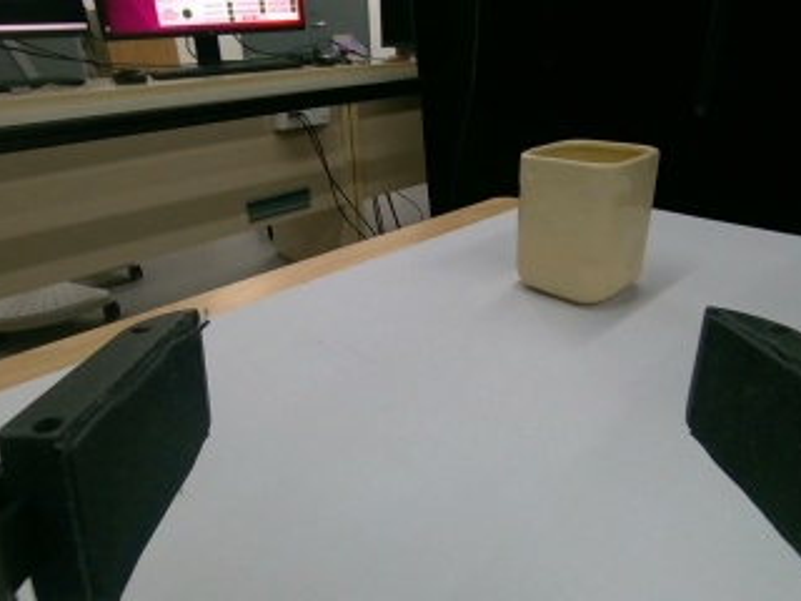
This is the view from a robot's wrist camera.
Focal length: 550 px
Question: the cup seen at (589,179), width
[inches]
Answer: roughly 3.8 in

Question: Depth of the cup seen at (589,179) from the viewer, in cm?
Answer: I'd estimate 37.3 cm.

